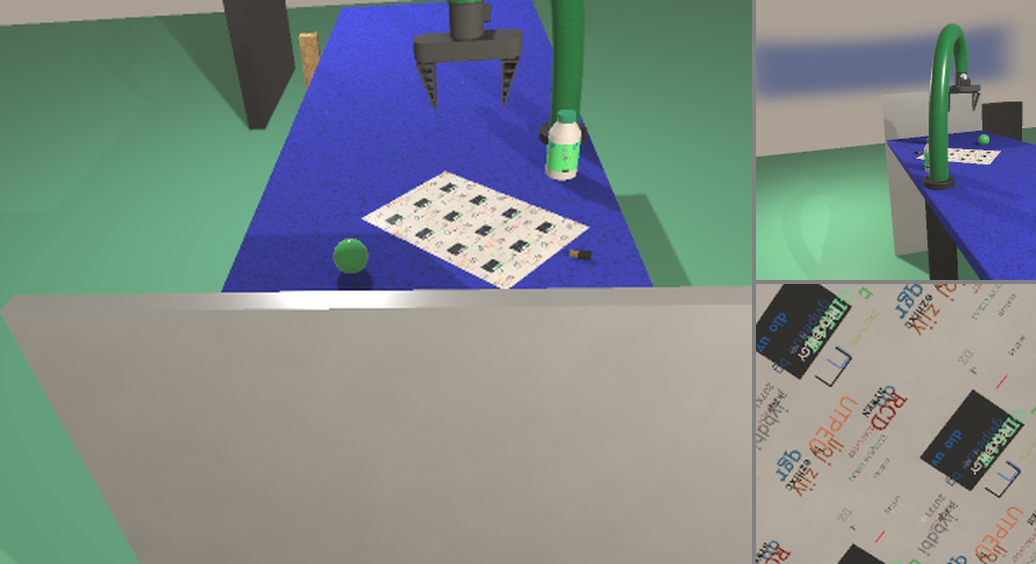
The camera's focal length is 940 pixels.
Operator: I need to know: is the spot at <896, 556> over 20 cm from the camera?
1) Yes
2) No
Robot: 1
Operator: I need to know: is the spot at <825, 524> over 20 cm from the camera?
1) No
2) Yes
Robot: 2
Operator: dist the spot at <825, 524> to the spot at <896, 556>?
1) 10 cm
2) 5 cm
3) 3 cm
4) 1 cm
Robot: 3
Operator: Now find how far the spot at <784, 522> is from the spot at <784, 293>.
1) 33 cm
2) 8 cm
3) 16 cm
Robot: 2
